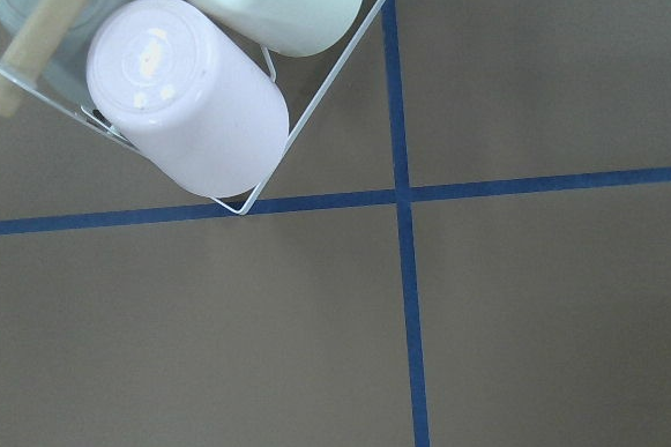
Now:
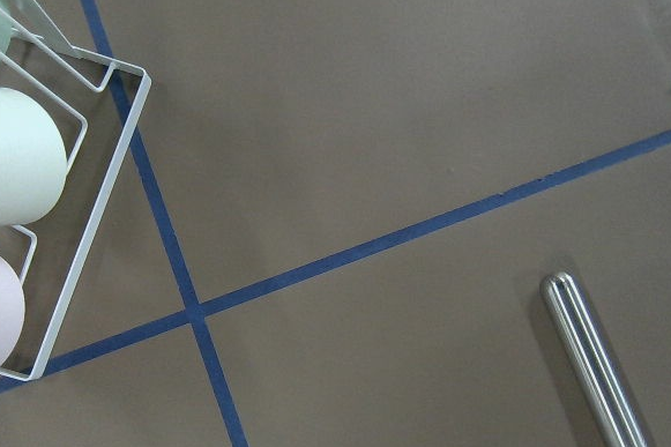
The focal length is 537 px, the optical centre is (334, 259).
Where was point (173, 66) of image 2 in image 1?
out of view
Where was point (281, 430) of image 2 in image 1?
[456, 330]
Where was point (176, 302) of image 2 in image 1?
[387, 179]
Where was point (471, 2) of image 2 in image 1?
out of view
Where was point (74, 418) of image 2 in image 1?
[266, 261]
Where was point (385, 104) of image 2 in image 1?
[660, 31]
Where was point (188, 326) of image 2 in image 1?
[394, 206]
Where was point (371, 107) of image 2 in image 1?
[644, 31]
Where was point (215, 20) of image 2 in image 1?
out of view
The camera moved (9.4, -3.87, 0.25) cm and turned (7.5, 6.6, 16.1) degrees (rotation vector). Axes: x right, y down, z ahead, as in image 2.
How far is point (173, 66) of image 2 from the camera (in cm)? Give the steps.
Match in image 1: out of view, so can't triangulate
Estimated depth ≈ 39.5 cm
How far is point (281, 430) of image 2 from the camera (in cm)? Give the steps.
Match in image 1: (456, 330)
Lens distortion: small
Corrected for the turn = (456, 330) rotated by (-7.5, -6.6, -16.1) degrees = (420, 372)
Shift in x = 420 - 281 = 139 px
Pixels from centre = 420 - 334 = 86 px
Depth = (focal length * move right - pixels from centre * move ahead) / shift = (537 * 9.4 - 86 * 0.25) / 139 = (5047.8 - 21.5) / 139 = 5026.3 / 139 = 36.2 cm
